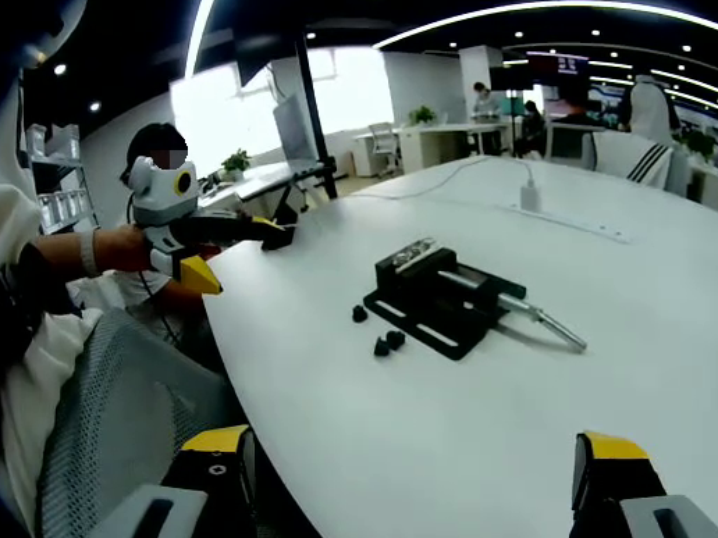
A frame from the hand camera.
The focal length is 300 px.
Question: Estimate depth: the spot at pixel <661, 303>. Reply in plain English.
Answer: The spot at pixel <661, 303> sits 8.4 inches from the camera.

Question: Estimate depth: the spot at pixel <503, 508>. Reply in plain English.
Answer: The spot at pixel <503, 508> sits 4.9 inches from the camera.

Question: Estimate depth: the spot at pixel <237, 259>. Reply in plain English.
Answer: The spot at pixel <237, 259> sits 24.6 inches from the camera.

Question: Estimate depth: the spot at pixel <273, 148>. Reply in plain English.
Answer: The spot at pixel <273, 148> sits 155.2 inches from the camera.

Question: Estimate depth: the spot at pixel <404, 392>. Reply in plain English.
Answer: The spot at pixel <404, 392> sits 9.2 inches from the camera.

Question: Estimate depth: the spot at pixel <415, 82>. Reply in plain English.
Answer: The spot at pixel <415, 82> sits 179.1 inches from the camera.

